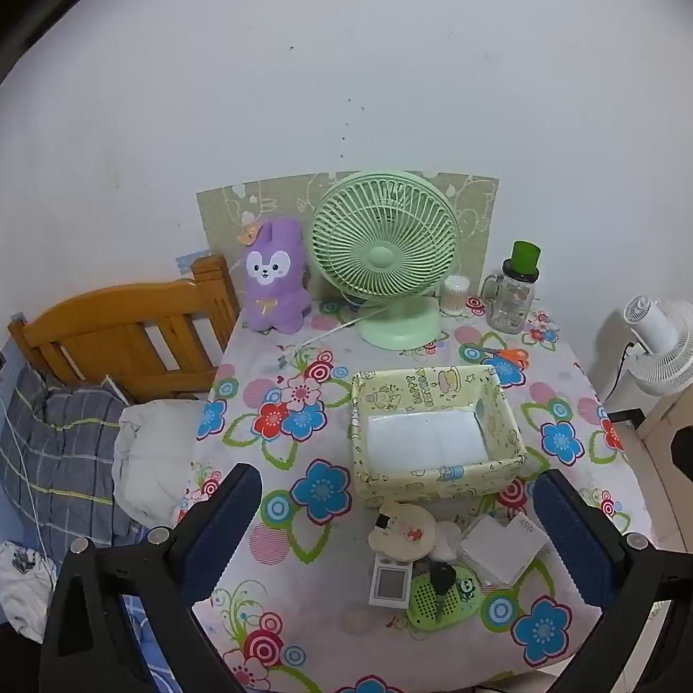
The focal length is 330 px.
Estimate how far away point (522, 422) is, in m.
0.501
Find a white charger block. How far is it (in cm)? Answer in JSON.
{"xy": [506, 546], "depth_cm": 31.9}
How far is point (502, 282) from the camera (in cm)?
59.1
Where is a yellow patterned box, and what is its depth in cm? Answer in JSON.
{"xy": [434, 480], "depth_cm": 34.0}
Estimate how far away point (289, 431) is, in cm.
48.0
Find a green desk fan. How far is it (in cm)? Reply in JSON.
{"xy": [385, 250], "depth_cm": 41.4}
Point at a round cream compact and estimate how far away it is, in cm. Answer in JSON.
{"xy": [402, 533], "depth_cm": 35.1}
